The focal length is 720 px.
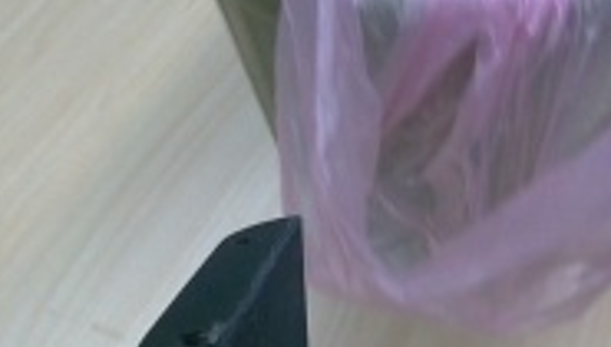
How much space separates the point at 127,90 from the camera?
0.472m

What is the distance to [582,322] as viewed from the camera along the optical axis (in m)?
0.331

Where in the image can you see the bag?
(533, 74)

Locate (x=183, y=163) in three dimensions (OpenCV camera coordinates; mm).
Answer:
(-67, -5, 429)

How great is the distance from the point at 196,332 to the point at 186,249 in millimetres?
322

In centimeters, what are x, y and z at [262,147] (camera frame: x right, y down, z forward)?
(-2.3, -1.5, 42.8)

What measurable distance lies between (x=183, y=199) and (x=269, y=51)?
0.182 metres

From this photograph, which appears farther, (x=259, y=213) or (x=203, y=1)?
(x=203, y=1)

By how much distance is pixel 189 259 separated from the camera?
1.273 ft

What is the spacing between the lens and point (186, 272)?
15.10 inches

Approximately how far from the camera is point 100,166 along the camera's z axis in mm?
436

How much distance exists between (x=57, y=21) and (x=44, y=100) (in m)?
0.074

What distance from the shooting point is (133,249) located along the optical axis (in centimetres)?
39.7

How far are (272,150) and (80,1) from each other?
197 millimetres

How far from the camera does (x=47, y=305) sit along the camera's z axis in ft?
1.256

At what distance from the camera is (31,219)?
419 millimetres

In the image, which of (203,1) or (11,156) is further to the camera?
(203,1)
